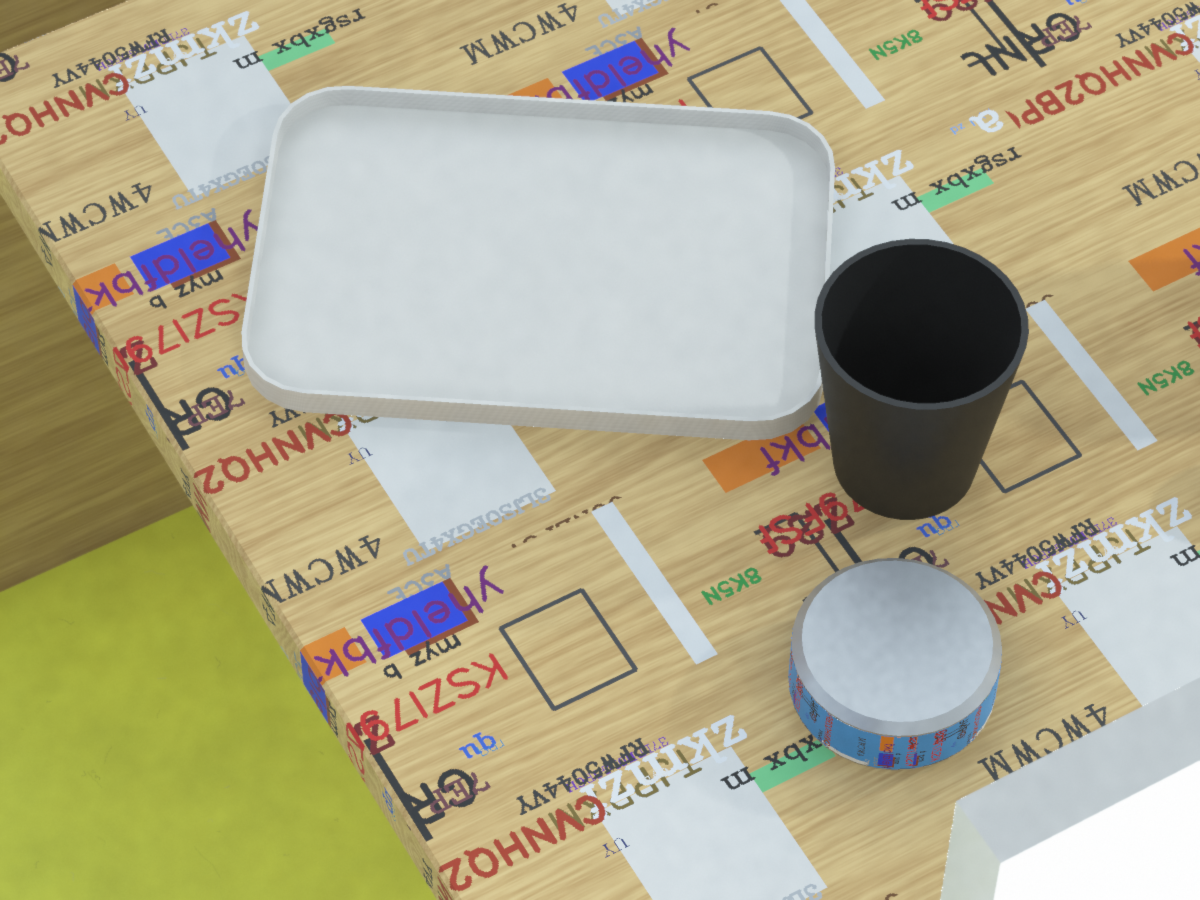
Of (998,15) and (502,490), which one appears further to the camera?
(998,15)

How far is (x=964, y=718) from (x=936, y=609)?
50 millimetres

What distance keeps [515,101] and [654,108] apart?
0.207 feet

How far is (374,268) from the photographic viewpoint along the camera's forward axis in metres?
1.71

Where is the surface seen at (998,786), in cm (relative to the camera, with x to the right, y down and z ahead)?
(9.7, 8.2, 94.8)

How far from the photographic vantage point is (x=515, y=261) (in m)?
1.72

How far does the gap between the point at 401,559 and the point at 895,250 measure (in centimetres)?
24.3

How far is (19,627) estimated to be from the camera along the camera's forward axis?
8.236 feet

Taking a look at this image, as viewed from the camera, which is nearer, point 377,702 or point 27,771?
point 377,702

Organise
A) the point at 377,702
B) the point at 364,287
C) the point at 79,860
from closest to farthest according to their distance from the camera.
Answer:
the point at 377,702 → the point at 364,287 → the point at 79,860

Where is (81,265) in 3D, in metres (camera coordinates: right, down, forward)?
(-0.229, -0.082, 1.717)

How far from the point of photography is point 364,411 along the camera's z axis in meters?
1.67

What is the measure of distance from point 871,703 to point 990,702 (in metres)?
0.05

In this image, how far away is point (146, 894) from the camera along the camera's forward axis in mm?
2398

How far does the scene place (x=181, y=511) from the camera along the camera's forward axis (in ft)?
8.41

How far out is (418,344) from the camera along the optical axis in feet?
5.54

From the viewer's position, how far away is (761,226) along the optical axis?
1729 mm
